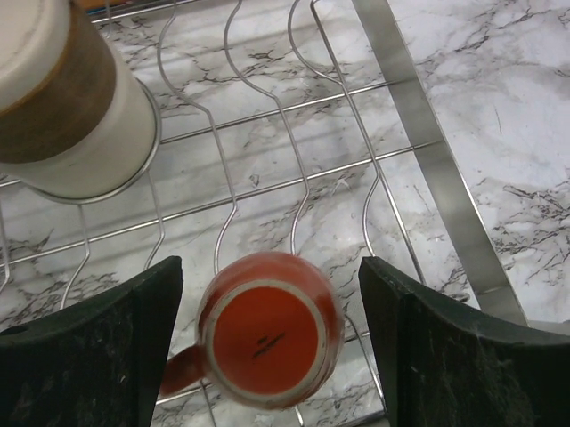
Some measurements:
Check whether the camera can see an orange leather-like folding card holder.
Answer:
no
Which is the far one, the small orange-red cup or point (509, 334)? Not visible? Then just say "None".
Answer:
the small orange-red cup
For the tan cup and point (176, 281), whose distance to the camera is larger? Not visible? Then just say "None".
Answer:
point (176, 281)
Say the depth of point (524, 292). Use cm. Round it.
Answer:
22 centimetres
Tell me how far it is between point (460, 24) and point (484, 165). Use cm. Round it.
Answer:
11 centimetres
